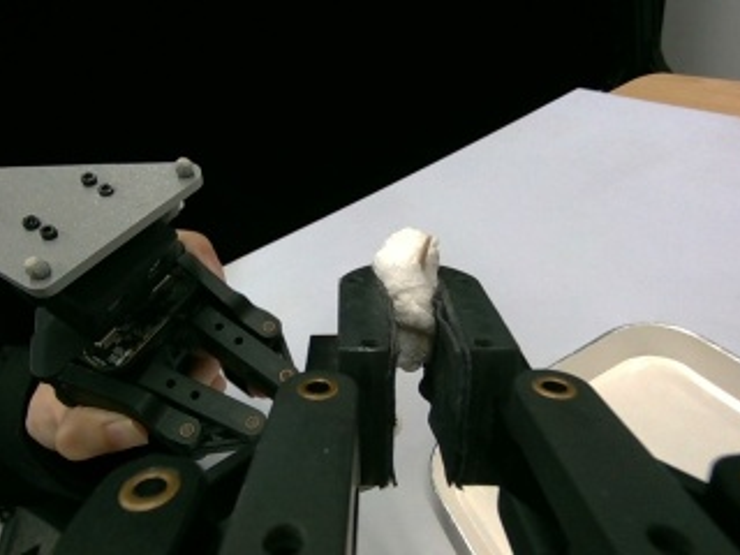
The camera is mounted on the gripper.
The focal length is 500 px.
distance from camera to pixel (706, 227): 329 mm.
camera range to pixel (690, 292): 292 mm.
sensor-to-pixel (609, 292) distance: 315 mm.
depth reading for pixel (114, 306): 157 mm.
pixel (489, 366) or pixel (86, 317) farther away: Pixel (86, 317).
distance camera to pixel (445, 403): 85 mm.
